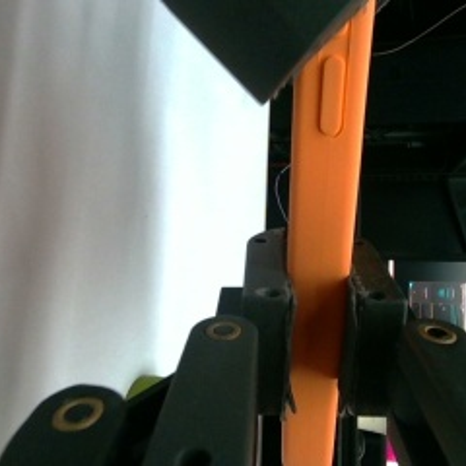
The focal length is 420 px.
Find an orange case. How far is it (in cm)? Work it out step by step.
Position in the image: (331, 82)
Opposite edges: (289, 229), (353, 235)
Size in the image = √((353 − 289)² + (235 − 229)²) = 64 px
True size ≈ 1.2 cm
Depth = focal length × true size ÷ size in the image = 420 × 1.2 ÷ 64 = 7.9 cm
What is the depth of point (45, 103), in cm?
13.7
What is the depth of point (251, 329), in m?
0.07
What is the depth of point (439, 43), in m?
1.41
